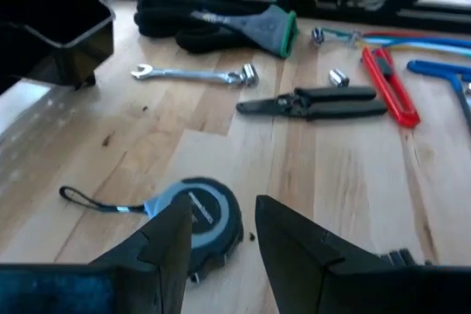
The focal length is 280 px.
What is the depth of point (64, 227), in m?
0.22
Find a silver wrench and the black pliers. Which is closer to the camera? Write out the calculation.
Silver wrench: pixel (241, 78), depth: about 34.9 cm
Black pliers: pixel (328, 103), depth: about 31.2 cm
Comparison: 31.2 < 34.9
Answer: black pliers
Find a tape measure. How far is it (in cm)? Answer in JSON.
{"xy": [218, 230], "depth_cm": 17.9}
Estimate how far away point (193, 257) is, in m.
0.17
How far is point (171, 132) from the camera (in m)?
0.29
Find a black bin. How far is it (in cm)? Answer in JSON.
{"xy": [44, 38], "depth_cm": 23.0}
